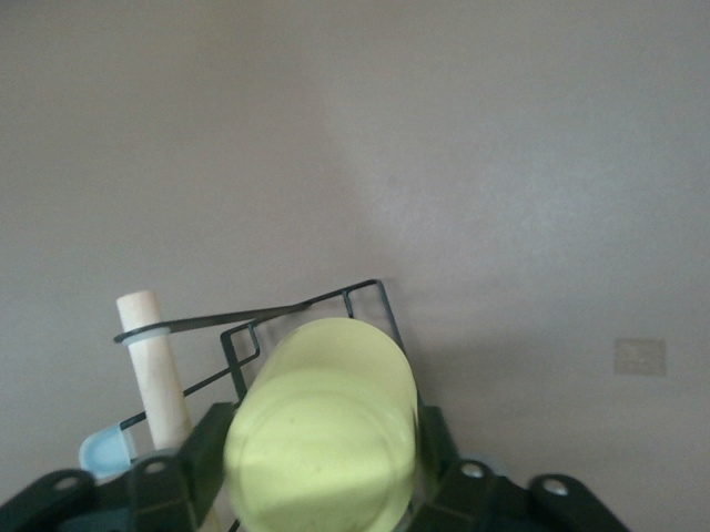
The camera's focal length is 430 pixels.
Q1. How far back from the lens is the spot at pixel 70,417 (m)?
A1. About 0.373 m.

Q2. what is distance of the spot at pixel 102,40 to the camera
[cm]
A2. Maybe 37.9 cm.

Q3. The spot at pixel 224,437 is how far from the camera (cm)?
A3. Roughly 14.7 cm.

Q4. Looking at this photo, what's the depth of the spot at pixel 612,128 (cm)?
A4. 28.5 cm, roughly.

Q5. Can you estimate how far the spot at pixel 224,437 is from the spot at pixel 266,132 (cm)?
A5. ~25.6 cm

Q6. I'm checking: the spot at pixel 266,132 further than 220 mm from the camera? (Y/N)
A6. Y

